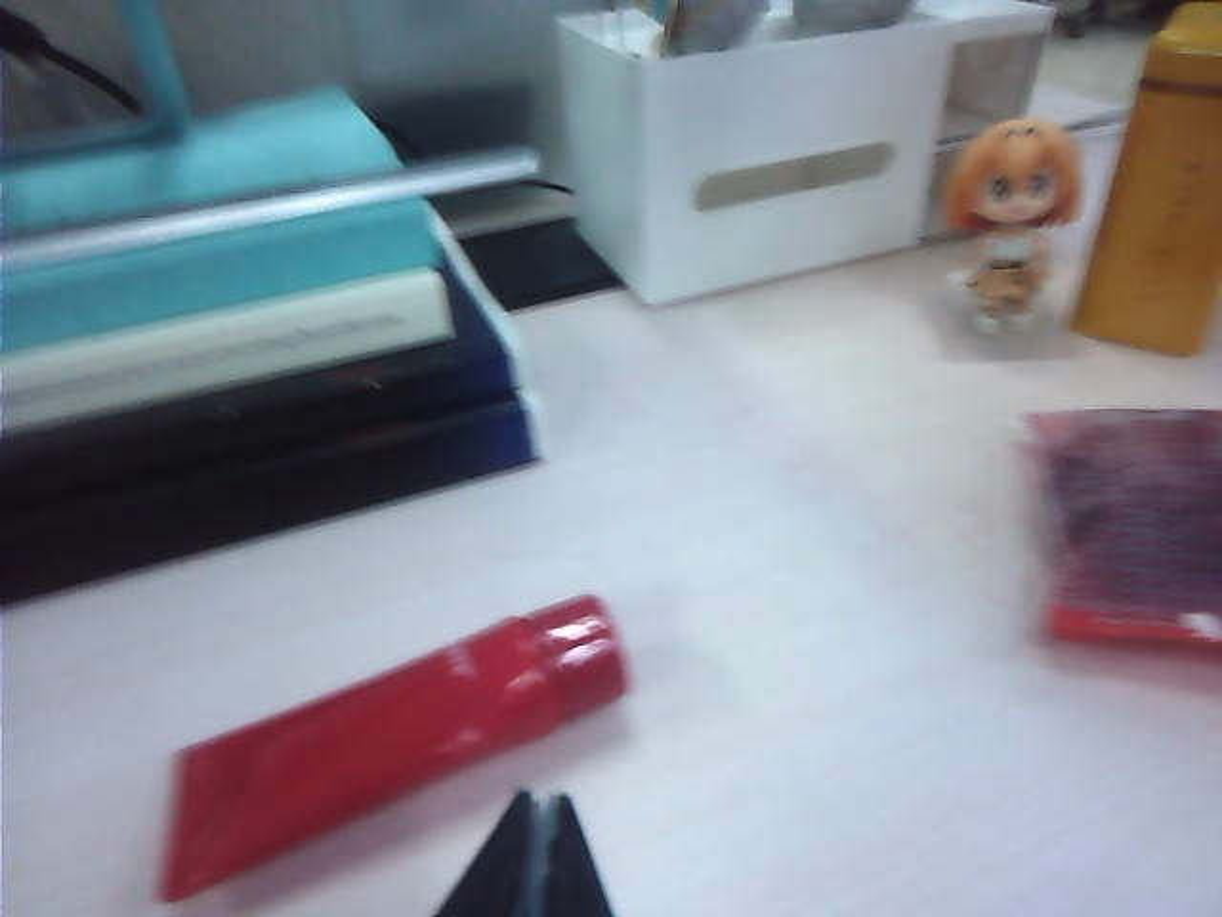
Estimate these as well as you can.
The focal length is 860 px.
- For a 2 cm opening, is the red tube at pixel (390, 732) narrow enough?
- no
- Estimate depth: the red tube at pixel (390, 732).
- Estimated at 23 cm.
